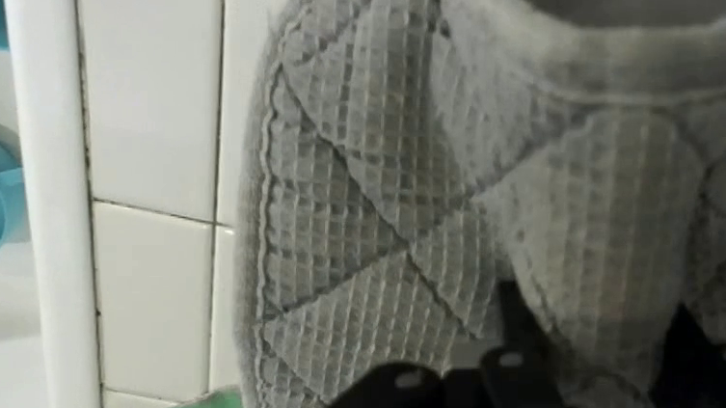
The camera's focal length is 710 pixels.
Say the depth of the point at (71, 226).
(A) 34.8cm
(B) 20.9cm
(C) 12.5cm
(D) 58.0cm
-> (A) 34.8cm
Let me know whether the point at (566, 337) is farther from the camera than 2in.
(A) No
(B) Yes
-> (B) Yes
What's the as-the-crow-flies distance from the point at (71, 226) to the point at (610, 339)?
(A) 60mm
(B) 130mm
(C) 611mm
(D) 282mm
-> (D) 282mm
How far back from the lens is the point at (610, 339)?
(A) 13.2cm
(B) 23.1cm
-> (A) 13.2cm
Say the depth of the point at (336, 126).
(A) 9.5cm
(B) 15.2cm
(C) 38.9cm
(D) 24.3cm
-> (B) 15.2cm
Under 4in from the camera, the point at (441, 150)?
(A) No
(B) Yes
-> (A) No
